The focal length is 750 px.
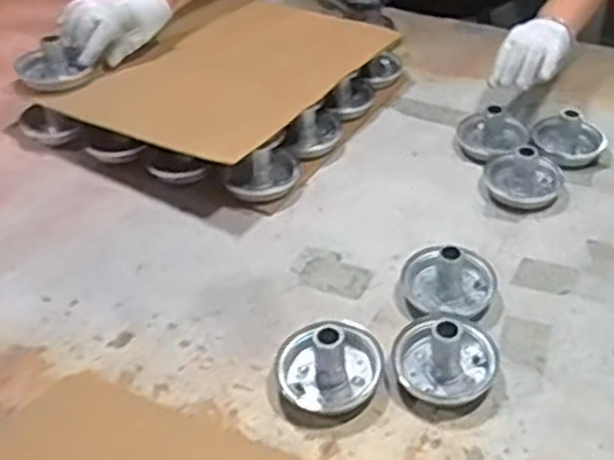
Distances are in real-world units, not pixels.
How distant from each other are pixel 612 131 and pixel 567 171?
0.137 metres

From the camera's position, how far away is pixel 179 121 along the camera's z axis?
1031 millimetres

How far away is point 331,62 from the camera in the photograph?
3.388 ft

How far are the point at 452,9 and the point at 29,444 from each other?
100.0 cm

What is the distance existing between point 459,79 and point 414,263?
47.7cm

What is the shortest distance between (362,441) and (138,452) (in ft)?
0.594

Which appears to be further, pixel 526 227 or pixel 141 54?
pixel 141 54

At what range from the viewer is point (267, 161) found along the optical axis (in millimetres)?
907

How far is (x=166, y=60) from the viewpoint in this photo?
1.068 m

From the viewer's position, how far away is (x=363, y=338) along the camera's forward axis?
2.333 ft

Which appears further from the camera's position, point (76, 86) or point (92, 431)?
point (76, 86)

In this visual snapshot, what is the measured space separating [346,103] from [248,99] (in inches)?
5.27

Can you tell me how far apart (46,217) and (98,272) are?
132 millimetres

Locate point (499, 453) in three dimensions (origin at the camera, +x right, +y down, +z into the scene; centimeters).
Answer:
(16.3, 18.4, 63.6)

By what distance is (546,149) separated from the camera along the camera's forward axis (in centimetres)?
96.4

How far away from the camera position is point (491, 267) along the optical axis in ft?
2.565

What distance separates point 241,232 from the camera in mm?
870

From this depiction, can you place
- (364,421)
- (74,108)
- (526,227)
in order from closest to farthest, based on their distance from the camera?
1. (364,421)
2. (526,227)
3. (74,108)

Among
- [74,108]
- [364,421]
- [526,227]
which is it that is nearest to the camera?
[364,421]

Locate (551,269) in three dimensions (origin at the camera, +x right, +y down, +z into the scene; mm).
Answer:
(268, 42, 803)

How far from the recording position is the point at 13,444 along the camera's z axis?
65.7cm

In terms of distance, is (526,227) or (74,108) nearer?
(526,227)

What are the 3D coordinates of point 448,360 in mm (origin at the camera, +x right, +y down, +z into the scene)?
(131, 116, 688)
